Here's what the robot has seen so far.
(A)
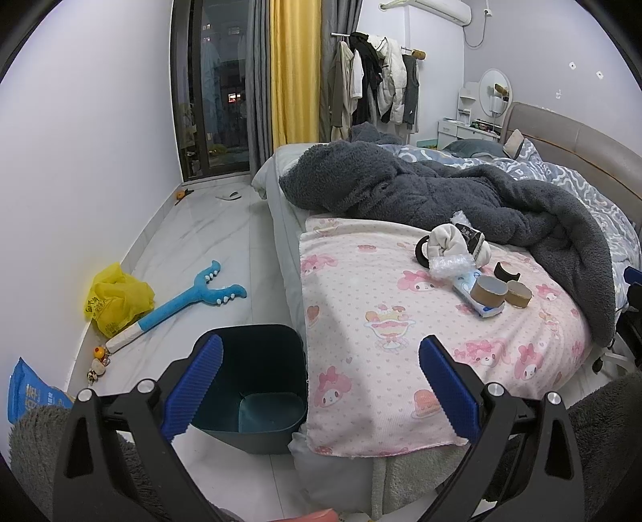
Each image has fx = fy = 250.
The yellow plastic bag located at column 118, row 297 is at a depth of 27.9 inches.
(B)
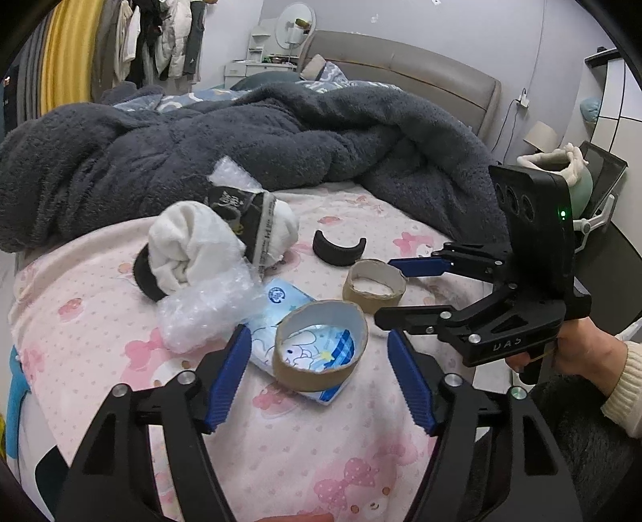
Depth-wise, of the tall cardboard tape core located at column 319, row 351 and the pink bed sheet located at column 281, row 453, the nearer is the pink bed sheet.
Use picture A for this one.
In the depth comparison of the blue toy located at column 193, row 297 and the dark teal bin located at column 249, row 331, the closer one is the dark teal bin.
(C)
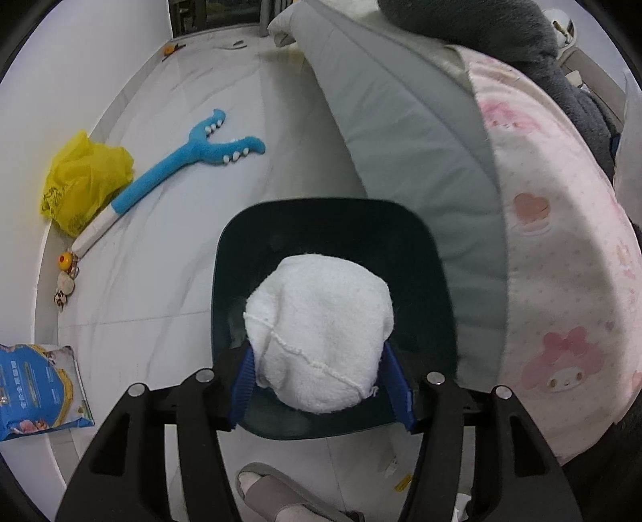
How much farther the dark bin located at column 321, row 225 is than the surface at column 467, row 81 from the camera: 5.2 inches.
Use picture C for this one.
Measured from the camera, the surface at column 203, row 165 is 23.5 inches away.
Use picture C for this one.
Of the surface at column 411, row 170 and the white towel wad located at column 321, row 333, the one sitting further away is the surface at column 411, row 170.
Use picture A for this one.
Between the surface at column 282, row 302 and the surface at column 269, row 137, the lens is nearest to the surface at column 282, row 302.
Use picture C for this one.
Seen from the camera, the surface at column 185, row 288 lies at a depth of 18.6 inches.
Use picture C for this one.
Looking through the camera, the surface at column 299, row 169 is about 24.5 inches away.
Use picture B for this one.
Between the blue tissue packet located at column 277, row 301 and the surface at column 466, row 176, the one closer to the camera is the blue tissue packet located at column 277, row 301.
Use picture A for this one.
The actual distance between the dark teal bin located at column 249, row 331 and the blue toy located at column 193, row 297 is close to 21.3 inches.
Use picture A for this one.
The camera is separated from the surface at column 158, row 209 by 58.0 inches.
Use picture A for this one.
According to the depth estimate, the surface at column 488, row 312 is 9.9 inches from the camera.
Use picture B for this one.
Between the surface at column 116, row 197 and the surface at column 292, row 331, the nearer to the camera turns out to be the surface at column 292, row 331.
